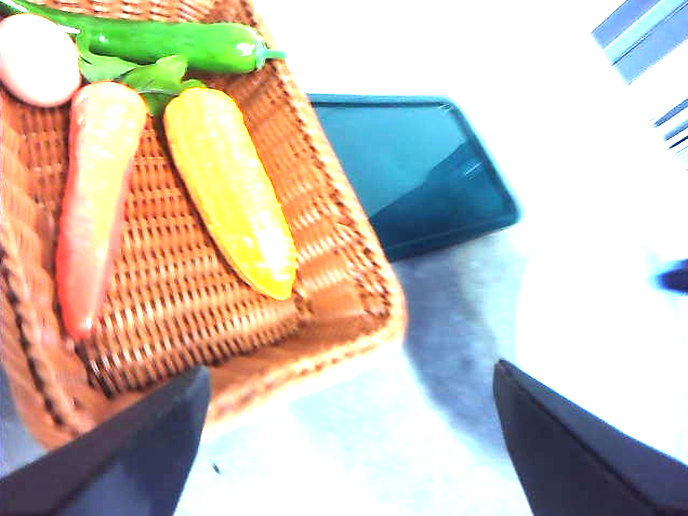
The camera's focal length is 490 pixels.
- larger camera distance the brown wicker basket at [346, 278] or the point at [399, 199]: The point at [399, 199].
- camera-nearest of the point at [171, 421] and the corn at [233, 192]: The point at [171, 421].
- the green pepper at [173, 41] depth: 0.32 m.
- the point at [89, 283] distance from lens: 0.24 m.
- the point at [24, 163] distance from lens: 0.27 m.
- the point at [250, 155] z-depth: 0.30 m.
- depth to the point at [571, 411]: 0.09 m.
